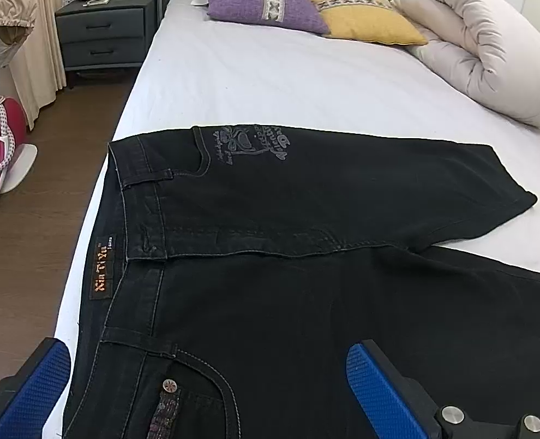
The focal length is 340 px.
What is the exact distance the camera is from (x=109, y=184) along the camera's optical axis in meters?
0.38

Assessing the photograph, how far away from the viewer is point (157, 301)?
287mm

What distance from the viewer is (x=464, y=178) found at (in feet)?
1.84

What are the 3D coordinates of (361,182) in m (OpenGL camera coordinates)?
(0.129, 0.052, -0.464)

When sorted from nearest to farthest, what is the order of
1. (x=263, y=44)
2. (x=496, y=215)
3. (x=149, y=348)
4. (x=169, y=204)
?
1. (x=149, y=348)
2. (x=169, y=204)
3. (x=496, y=215)
4. (x=263, y=44)

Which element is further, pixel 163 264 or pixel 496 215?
pixel 496 215

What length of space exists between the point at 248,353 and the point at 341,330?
0.09 metres

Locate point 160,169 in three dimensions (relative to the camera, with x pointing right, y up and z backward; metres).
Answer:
(-0.136, 0.065, -0.409)

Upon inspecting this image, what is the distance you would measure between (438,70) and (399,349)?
3.844 ft

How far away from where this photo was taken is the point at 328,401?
0.25 metres

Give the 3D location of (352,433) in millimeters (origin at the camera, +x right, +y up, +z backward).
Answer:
(78, -175, -239)

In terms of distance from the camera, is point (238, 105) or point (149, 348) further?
point (238, 105)

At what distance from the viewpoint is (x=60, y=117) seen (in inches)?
60.10

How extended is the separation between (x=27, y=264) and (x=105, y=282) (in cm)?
94.1

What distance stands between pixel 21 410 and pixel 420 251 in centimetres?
42.0

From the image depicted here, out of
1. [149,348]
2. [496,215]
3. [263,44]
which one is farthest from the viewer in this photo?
[263,44]

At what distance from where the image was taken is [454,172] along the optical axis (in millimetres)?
565

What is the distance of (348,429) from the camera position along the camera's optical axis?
0.24 m

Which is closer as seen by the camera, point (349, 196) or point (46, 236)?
point (349, 196)

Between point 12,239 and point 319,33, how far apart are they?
1.34 metres

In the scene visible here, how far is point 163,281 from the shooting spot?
11.92 inches

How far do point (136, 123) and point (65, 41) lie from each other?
4.687 ft

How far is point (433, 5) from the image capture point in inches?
42.60
